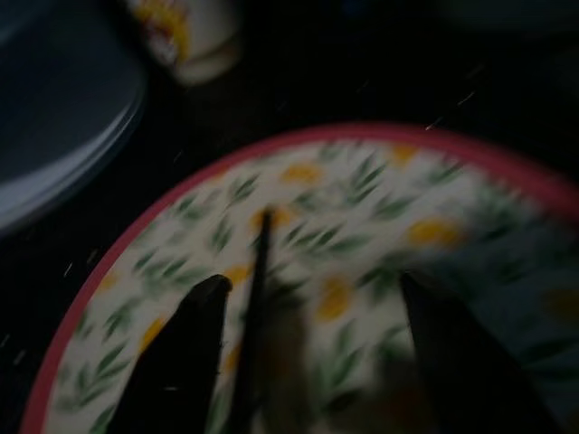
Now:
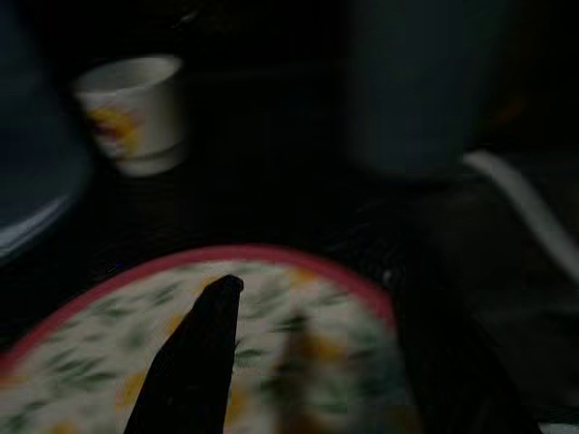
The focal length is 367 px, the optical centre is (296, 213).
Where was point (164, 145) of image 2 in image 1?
[217, 38]
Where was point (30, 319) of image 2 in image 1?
[115, 230]
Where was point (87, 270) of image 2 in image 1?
[160, 180]
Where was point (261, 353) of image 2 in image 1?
[360, 243]
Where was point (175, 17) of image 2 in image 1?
out of view
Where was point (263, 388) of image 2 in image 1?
[368, 280]
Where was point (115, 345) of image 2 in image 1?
[198, 246]
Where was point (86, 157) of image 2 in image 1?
[141, 67]
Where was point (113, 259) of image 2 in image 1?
[184, 166]
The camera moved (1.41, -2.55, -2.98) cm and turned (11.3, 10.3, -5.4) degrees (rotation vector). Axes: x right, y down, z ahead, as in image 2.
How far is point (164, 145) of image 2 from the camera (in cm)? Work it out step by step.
Same point in image 1: (217, 38)
Lens distortion: small
Without the rotation = (217, 38) rotated by (-11.3, -10.3, 5.4) degrees = (167, 104)
Disparity in y = 104 - 145 = -41 px
Pixels from centre = 104 - 213 = -109 px
Depth = (focal length * move down - pixels from centre * move ahead) / disparity = (367 * (-2.55) - (-109) * (-2.98)) / (-41) = (-935.85 - 324.82) / (-41) = -1260.67 / (-41) = 30.7 cm
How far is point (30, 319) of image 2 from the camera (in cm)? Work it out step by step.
Same point in image 1: (115, 230)
Lens distortion: small
Without the rotation = (115, 230) rotated by (-11.3, -10.3, 5.4) degrees = (13, 287)
Disparity in y = 287 - 319 = -32 px
Pixels from centre = 287 - 213 = 74 px
Depth = (focal length * move down - pixels from centre * move ahead) / disparity = (367 * (-2.55) - 74 * (-2.98)) / (-32) = (-935.85 - (-220.52)) / (-32) = -715.33 / (-32) = 22.4 cm
